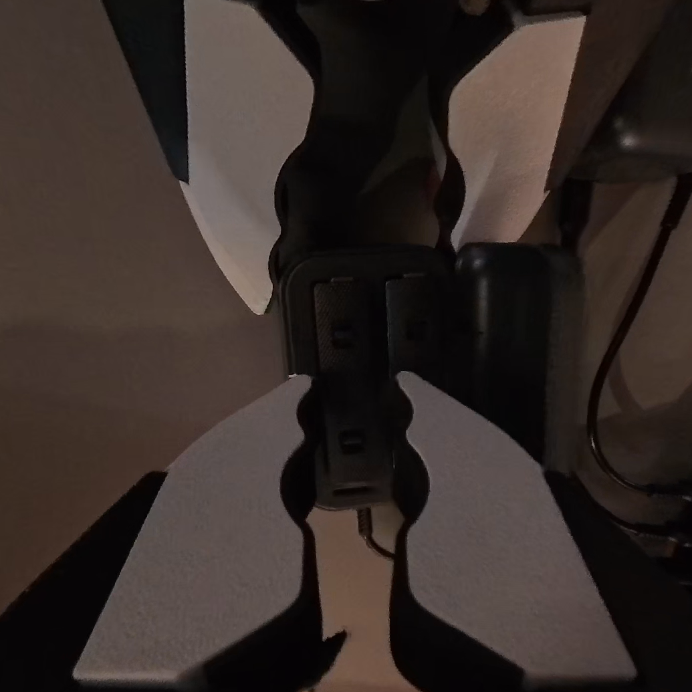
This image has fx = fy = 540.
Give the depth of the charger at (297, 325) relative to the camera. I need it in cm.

Approximately 14.7 cm

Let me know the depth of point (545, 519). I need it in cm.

Approximately 8.1 cm

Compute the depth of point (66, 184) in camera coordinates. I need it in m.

Approximately 0.180 m

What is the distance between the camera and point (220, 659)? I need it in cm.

Approximately 6.0 cm

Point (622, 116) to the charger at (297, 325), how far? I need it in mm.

Approximately 97 mm

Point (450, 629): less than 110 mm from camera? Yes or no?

Yes

